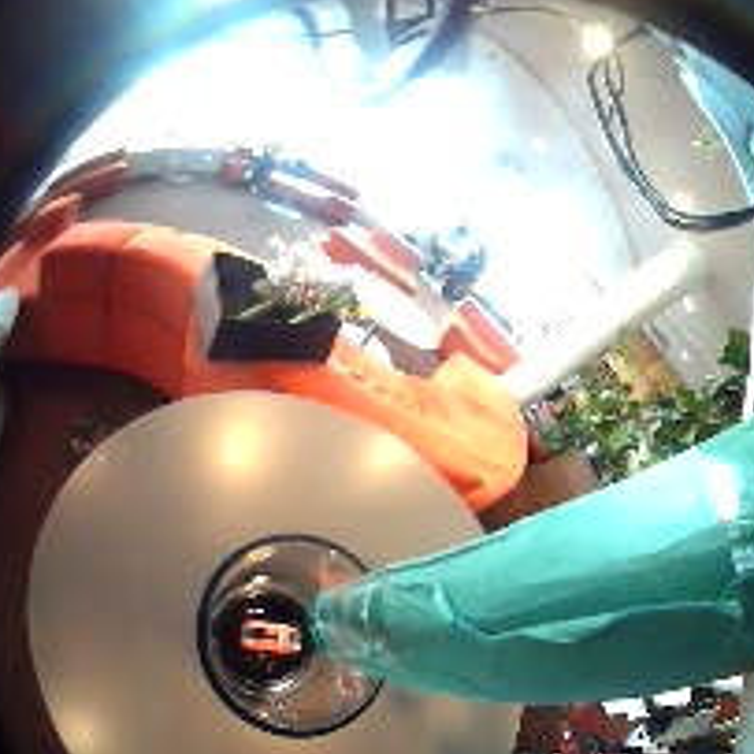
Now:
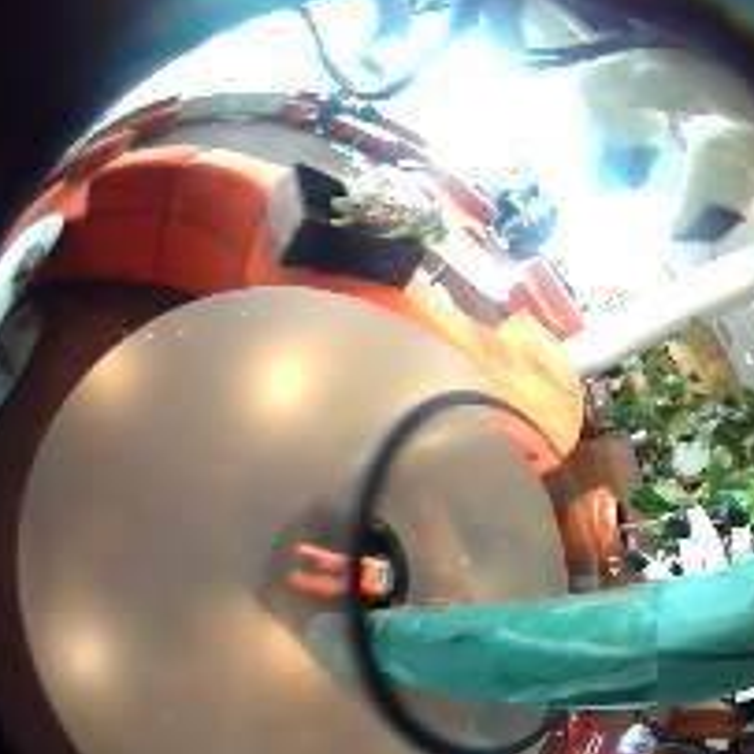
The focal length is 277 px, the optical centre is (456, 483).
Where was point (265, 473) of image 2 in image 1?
[207, 565]
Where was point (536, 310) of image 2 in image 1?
[471, 350]
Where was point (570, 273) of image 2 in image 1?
[505, 305]
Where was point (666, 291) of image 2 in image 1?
[596, 307]
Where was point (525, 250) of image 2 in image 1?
[458, 290]
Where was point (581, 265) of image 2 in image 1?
[515, 296]
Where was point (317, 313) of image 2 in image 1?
[237, 416]
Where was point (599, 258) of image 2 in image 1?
[528, 288]
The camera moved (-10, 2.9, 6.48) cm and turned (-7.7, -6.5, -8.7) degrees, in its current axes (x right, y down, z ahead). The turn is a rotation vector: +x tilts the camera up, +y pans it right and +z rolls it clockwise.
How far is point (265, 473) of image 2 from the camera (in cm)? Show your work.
In image 1: (207, 565)
Lens distortion: too large to triangulate
Depth by eye ≈ 25.2 cm
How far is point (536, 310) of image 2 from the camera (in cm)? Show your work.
In image 1: (471, 350)
Lens distortion: too large to triangulate
Depth by eye ≈ 264.7 cm
